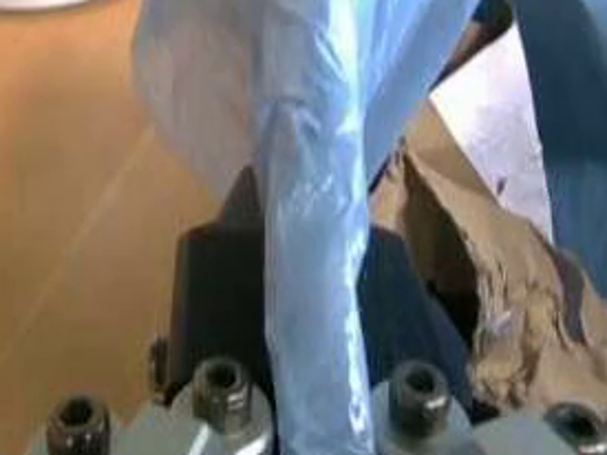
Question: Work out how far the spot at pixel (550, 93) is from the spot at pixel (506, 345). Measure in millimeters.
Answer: About 60 mm

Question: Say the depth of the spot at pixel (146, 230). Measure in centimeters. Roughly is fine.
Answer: About 45 cm

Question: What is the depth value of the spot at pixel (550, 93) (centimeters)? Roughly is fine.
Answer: About 23 cm

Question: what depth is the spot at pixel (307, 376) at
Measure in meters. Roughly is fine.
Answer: About 0.10 m

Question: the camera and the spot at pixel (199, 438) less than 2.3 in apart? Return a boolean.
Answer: False

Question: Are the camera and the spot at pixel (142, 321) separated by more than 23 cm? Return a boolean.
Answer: True

